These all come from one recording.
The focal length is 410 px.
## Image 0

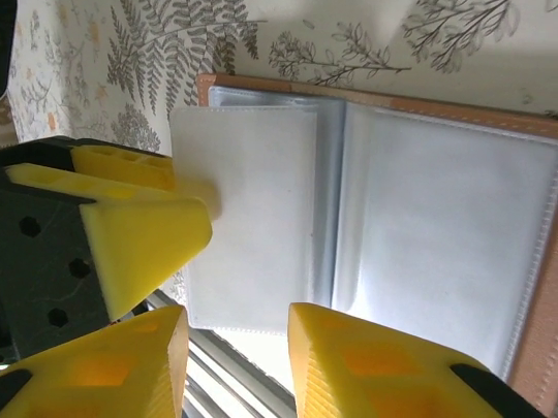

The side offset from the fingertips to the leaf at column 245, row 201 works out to 0.4 centimeters right.
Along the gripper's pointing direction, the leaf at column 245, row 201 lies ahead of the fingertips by 6.6 centimeters.
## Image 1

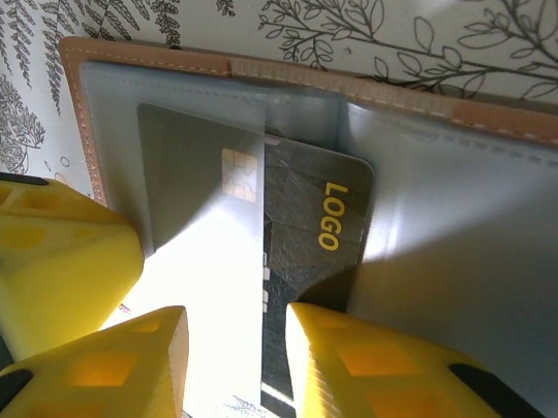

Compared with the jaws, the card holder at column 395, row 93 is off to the right.
